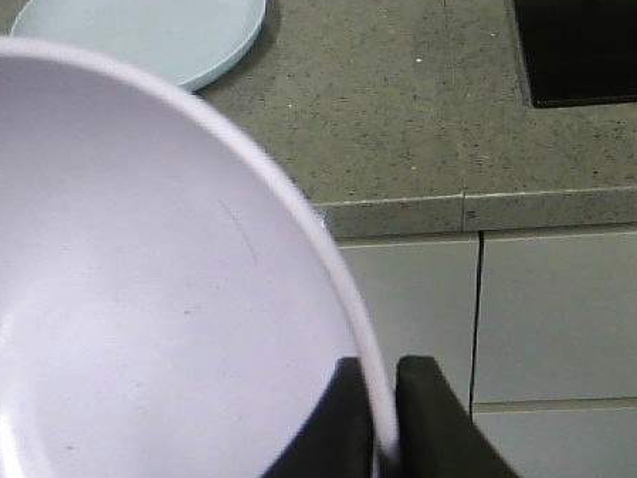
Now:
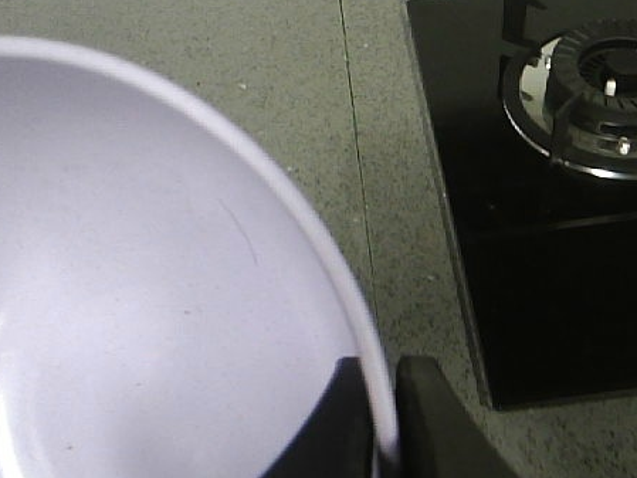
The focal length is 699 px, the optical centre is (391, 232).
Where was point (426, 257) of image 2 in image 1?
[492, 23]
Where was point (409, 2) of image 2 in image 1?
out of view
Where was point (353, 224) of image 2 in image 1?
[437, 3]
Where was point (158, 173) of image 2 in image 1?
moved
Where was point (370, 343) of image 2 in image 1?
moved
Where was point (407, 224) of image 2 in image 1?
[479, 3]
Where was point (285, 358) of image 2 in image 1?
moved
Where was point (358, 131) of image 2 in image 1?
out of view
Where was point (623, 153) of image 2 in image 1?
out of view
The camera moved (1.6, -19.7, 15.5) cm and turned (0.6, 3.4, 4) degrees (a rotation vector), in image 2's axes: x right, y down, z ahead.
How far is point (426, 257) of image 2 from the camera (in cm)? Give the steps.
Match in image 1: (492, 23)
Lens distortion: small
With the camera's turn undone = (492, 23) rotated by (-0.6, -3.4, -4) degrees = (435, 27)
Parallax in y = 27 − 257 = -230 px
Pixels from centre = 27 − 232 = -205 px
Depth = (focal length × move down − pixels from centre × move ahead) / parallax = (699 × (-19.7) − (-205) × 15.5) / (-230) = (-13770.3 − (-3177.5)) / (-230) = -10592.8 / (-230) = 46.1 cm
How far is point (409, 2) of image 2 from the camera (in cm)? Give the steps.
Match in image 1: out of view, so can't triangulate
Depth by eye ≈ 63.7 cm
